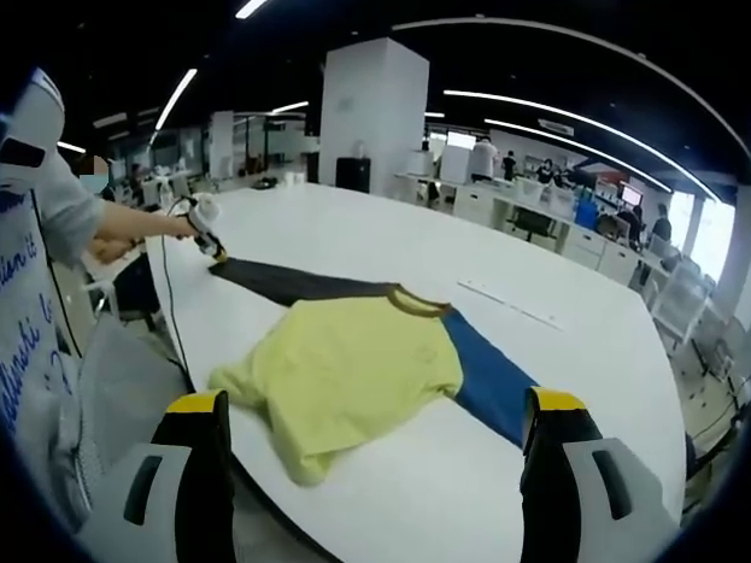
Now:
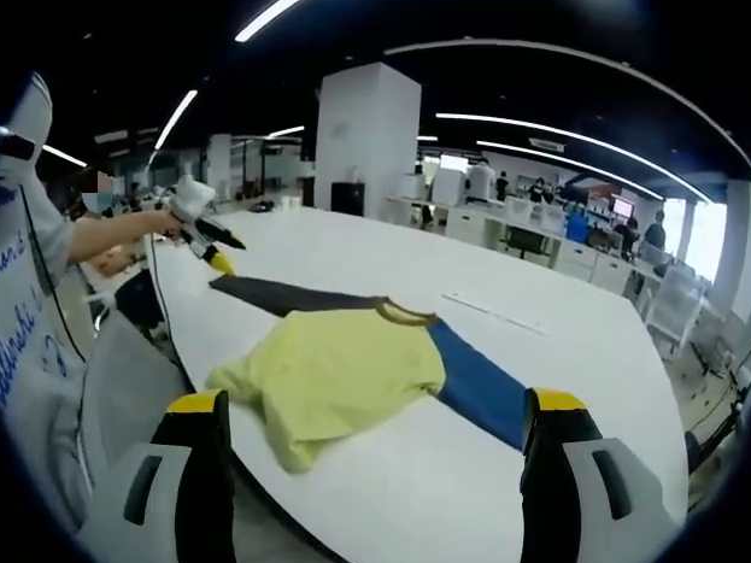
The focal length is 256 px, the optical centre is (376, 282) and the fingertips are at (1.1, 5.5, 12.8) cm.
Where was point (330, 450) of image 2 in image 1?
[342, 459]
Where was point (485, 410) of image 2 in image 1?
[501, 413]
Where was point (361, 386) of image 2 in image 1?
[373, 387]
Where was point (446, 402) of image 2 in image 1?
[463, 404]
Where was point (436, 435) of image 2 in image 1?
[452, 441]
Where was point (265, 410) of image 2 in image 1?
[271, 418]
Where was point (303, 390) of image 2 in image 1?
[310, 391]
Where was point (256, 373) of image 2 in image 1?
[260, 375]
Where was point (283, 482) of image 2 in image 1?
[291, 492]
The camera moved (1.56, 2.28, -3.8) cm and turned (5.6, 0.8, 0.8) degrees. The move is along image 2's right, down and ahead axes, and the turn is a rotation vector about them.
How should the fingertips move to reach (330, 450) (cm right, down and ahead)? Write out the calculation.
Same point in image 1: (342, 459)
Lens distortion: too large to triangulate
Estimated depth ≈ 25.5 cm
Right of the camera ≈ -5.5 cm
Down from the camera ≈ 20.0 cm
Offset = (right, down, depth) - fingertips = (-5.5, 20.0, 25.5) - (1.1, 5.5, 12.8) = (-6.6, 14.5, 12.7) cm
Between the fingers? no
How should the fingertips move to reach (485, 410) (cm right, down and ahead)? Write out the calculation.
Same point in image 1: (501, 413)
Lens distortion: too large to triangulate
Estimated depth ≈ 31.2 cm
Right of the camera ≈ 15.6 cm
Down from the camera ≈ 18.5 cm
Offset = (right, down, depth) - fingertips = (15.6, 18.5, 31.2) - (1.1, 5.5, 12.8) = (14.5, 13.0, 18.4) cm
Between the fingers? no
